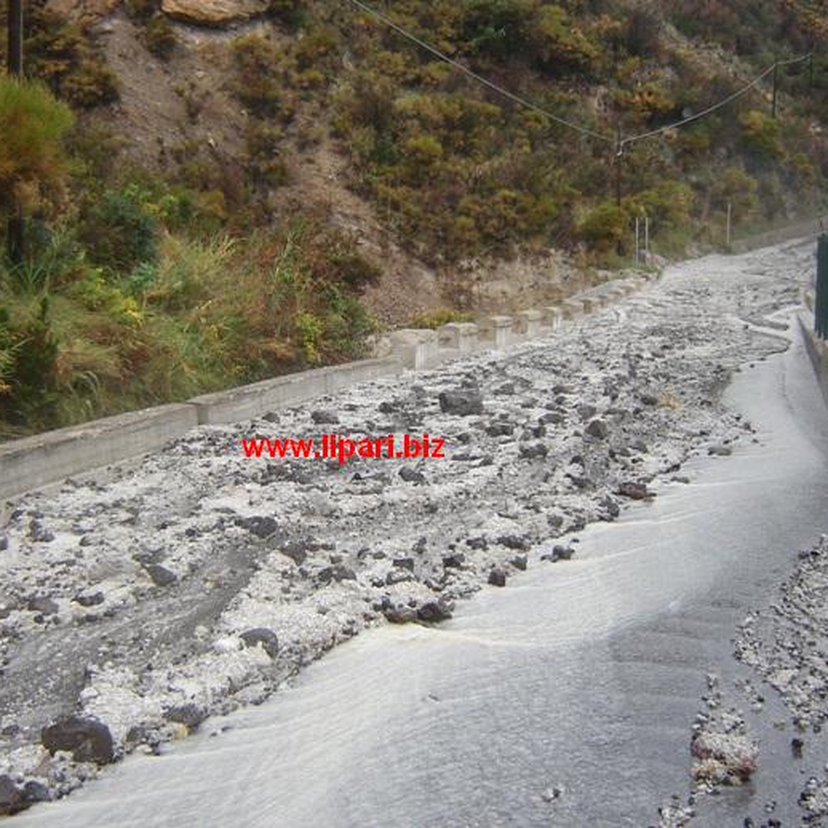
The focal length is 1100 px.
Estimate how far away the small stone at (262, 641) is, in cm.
470.3
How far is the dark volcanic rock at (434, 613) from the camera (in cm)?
506.6
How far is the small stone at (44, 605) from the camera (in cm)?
503.5
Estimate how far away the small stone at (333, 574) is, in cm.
546.9
